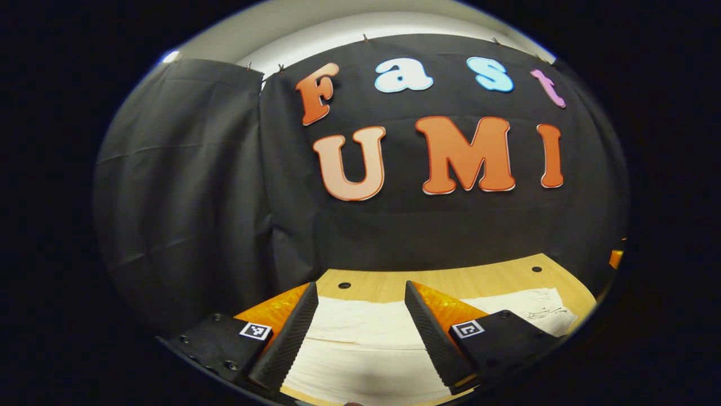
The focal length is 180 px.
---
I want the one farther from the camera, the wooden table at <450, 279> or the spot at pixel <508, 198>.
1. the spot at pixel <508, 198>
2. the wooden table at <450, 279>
2. the wooden table at <450, 279>
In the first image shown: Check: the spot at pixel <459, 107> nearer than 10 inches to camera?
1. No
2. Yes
1. No
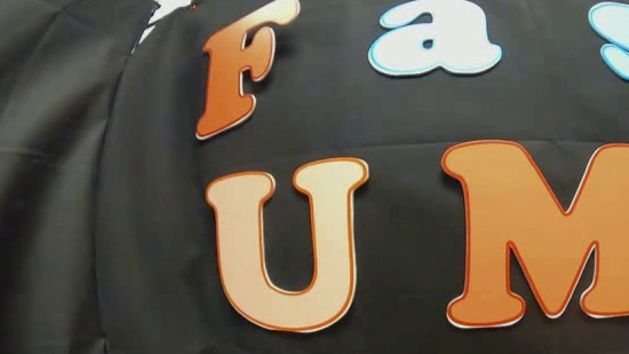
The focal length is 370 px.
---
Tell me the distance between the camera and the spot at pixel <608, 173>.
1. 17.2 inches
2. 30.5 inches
1. 17.2 inches
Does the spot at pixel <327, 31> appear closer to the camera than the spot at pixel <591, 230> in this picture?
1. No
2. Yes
1. No
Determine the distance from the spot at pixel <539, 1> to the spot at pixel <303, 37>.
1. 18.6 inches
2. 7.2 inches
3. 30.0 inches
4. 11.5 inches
1. 18.6 inches
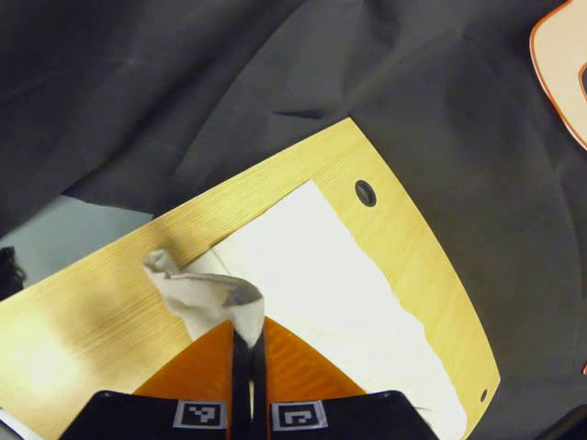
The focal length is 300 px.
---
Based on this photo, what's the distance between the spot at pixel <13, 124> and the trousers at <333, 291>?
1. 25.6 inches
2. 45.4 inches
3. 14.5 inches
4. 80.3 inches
1. 25.6 inches
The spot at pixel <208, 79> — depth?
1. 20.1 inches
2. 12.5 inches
1. 20.1 inches
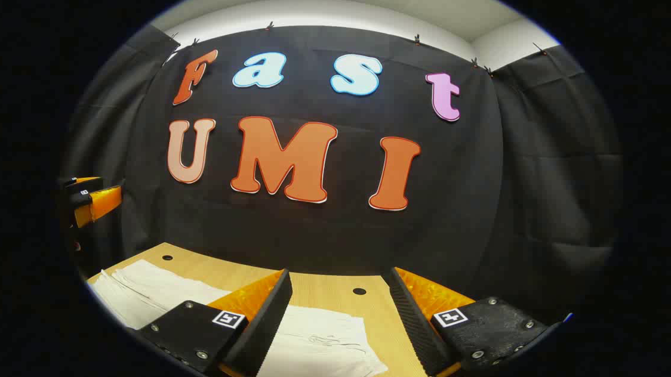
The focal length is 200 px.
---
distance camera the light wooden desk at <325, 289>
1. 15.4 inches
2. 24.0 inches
2. 24.0 inches
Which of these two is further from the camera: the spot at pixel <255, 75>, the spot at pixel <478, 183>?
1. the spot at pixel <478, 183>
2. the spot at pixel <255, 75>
1. the spot at pixel <478, 183>
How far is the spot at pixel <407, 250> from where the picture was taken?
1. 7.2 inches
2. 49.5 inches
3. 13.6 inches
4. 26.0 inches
4. 26.0 inches
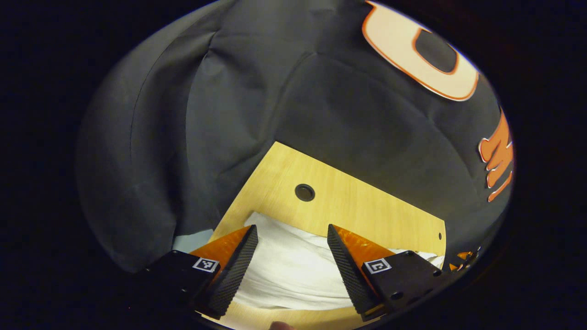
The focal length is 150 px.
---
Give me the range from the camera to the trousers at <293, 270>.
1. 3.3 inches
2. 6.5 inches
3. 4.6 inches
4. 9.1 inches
4. 9.1 inches
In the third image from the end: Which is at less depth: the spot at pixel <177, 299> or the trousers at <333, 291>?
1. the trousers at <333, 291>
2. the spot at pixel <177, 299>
2. the spot at pixel <177, 299>
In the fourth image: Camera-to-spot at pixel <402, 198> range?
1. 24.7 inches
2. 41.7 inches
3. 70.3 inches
1. 24.7 inches
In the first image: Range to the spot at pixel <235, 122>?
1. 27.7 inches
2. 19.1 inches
1. 27.7 inches
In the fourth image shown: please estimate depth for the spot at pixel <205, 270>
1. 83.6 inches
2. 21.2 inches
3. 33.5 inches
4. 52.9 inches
2. 21.2 inches
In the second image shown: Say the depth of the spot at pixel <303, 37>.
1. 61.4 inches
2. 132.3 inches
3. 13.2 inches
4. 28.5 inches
4. 28.5 inches
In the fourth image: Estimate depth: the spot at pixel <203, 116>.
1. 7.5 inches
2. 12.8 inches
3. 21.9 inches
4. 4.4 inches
3. 21.9 inches
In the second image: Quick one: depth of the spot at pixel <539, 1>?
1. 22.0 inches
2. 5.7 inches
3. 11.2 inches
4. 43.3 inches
1. 22.0 inches
